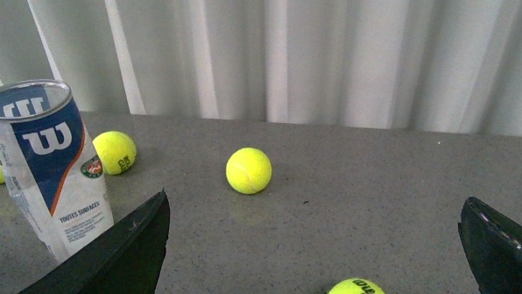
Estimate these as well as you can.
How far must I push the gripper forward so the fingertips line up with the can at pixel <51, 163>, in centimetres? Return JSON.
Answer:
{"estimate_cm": 17.7}
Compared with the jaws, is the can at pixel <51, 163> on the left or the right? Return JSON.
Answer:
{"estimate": "left"}
